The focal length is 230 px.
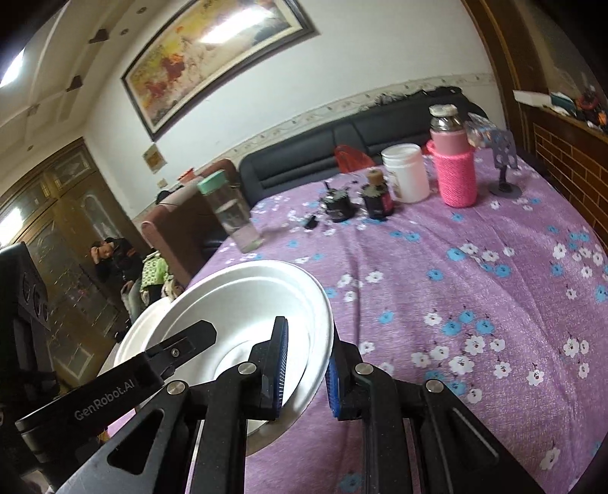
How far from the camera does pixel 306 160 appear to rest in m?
1.487

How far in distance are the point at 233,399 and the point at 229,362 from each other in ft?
0.332

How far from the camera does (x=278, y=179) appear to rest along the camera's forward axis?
1616 millimetres

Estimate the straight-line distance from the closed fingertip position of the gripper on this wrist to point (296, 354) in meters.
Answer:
0.020

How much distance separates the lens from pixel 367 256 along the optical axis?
372 mm

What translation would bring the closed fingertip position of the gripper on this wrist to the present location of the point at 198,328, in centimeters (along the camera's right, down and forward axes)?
(-6.8, 0.7, 1.0)

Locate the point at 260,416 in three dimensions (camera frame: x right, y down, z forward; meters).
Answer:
(-0.013, 0.052, 0.066)

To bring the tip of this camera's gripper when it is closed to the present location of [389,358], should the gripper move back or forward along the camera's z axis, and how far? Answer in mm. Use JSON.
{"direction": "forward", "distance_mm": 101}

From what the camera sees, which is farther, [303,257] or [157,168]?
[157,168]

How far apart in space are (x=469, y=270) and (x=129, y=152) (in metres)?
3.232

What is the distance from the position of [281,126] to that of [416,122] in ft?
3.337

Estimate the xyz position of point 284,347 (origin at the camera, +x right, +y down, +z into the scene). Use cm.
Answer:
(-0.7, 3.7, 9.6)

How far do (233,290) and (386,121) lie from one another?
4.894 feet

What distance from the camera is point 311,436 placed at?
0.637ft

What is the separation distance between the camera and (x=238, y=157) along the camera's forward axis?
187.5 centimetres

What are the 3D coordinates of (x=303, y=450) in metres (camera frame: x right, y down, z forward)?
(0.003, 0.193, 0.184)

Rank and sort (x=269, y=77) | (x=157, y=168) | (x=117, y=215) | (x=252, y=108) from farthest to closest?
(x=117, y=215) > (x=157, y=168) > (x=252, y=108) > (x=269, y=77)

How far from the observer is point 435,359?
20.3 centimetres

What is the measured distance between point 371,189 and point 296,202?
11.67 inches

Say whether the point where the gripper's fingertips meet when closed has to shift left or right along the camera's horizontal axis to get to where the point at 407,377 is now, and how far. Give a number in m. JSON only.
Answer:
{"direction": "right", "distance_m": 0.110}

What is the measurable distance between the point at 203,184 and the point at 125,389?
0.493 metres

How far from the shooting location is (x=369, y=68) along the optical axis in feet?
3.724

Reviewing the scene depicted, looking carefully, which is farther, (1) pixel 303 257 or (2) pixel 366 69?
(2) pixel 366 69

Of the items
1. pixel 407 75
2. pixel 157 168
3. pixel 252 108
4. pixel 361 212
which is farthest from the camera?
pixel 157 168

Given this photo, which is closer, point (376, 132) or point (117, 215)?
point (376, 132)

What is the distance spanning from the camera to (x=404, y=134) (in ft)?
3.874

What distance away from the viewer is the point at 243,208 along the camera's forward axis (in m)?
0.538
